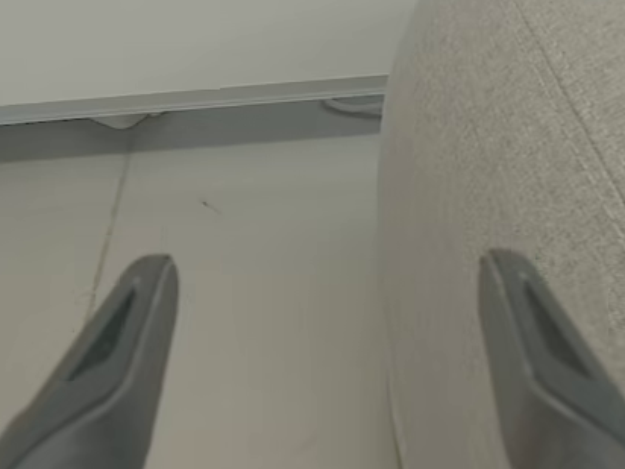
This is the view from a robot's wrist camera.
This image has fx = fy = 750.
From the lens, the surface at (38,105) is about 67.9 cm away.
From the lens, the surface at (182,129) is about 77.6 cm away.
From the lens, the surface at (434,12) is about 31.0 cm away.
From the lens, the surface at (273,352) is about 56.5 cm away.
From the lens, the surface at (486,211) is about 22.5 cm away.
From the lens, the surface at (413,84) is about 31.2 cm away.
